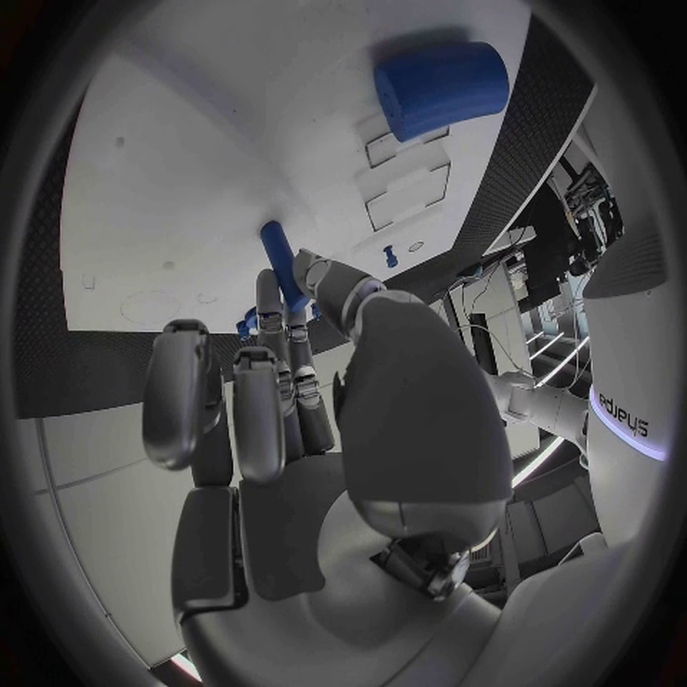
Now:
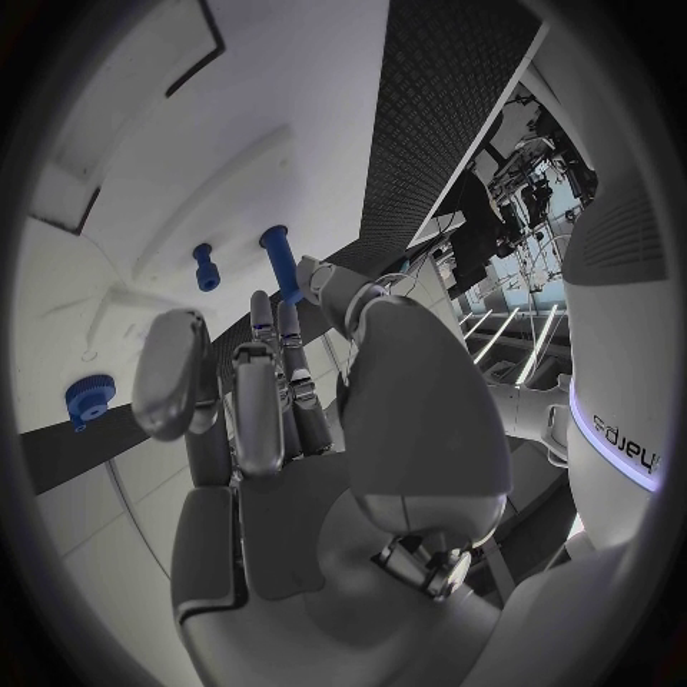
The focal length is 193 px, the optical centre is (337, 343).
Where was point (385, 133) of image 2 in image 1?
[476, 197]
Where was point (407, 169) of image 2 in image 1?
[486, 210]
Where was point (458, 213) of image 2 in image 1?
[529, 228]
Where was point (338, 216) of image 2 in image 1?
[444, 235]
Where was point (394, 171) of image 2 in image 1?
[478, 211]
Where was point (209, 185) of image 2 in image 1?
[404, 219]
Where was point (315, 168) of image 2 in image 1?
[442, 214]
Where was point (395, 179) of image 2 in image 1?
[478, 215]
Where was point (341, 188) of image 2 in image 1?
[449, 222]
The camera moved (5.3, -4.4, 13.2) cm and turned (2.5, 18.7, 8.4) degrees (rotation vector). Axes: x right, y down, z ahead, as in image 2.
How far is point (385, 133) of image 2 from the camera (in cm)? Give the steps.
Match in image 1: (476, 197)
Lens distortion: too large to triangulate
Depth by eye: about 10.2 cm
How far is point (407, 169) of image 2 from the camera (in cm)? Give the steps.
Match in image 1: (486, 210)
Lens distortion: too large to triangulate
Depth by eye: about 15.1 cm
